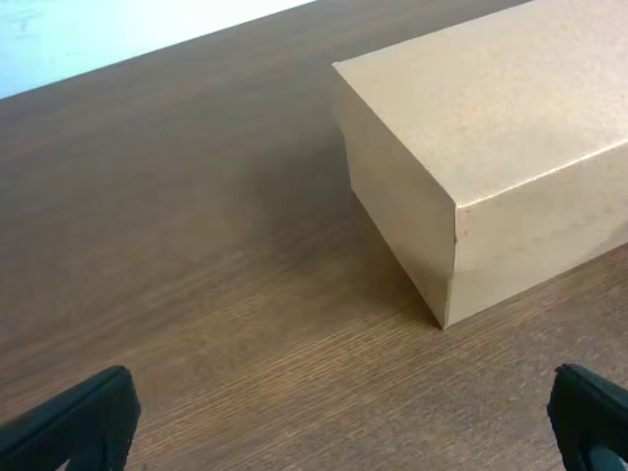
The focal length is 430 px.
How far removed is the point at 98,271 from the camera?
0.313 meters

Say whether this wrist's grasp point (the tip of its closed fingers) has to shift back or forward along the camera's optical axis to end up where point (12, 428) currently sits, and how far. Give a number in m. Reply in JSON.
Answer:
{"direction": "back", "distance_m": 0.025}

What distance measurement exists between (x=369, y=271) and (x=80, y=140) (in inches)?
13.19

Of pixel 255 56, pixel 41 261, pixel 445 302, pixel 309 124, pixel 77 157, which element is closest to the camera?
pixel 445 302

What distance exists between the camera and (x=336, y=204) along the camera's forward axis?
31.4 cm

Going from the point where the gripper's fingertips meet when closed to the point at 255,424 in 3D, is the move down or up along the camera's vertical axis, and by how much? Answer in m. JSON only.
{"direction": "down", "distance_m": 0.063}

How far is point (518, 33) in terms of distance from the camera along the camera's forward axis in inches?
9.13

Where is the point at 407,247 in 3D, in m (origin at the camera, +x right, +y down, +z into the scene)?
(0.054, 0.007, 0.241)

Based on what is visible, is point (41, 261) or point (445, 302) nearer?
point (445, 302)

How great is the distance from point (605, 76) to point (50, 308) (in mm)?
357

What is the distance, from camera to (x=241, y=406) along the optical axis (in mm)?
228

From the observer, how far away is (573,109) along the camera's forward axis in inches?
7.13

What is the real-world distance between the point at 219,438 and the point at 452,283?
0.141 metres

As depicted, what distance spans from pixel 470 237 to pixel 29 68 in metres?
0.570

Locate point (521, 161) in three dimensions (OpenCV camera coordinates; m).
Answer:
(0.084, -0.030, 0.166)

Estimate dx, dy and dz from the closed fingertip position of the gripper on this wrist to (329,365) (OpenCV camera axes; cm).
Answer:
(0.2, 3.8, 13.9)

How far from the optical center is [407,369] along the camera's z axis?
22.4cm

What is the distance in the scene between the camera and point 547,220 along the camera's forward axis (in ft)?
0.610

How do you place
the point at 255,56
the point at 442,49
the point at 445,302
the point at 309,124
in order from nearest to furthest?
the point at 445,302 → the point at 442,49 → the point at 309,124 → the point at 255,56

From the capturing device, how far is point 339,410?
217 millimetres

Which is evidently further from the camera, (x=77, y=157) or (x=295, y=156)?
(x=77, y=157)

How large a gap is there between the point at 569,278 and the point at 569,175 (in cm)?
10.1

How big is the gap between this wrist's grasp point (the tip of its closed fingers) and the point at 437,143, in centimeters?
12.4

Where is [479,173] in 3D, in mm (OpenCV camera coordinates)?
(67, -25, 166)

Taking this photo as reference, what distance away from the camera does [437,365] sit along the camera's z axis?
0.222 meters

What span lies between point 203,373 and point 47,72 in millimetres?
476

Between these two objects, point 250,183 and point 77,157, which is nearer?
point 250,183
